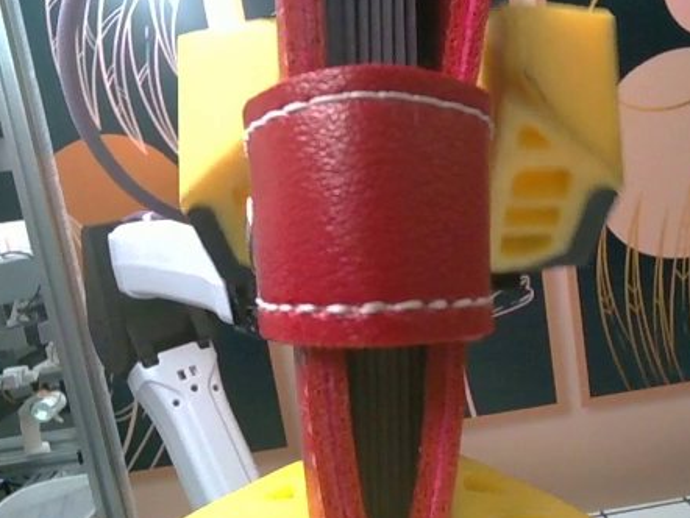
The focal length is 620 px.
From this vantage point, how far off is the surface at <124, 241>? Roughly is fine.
approx. 45 centimeters
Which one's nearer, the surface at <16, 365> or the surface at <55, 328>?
the surface at <55, 328>
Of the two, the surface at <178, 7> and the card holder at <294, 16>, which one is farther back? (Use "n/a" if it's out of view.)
the surface at <178, 7>
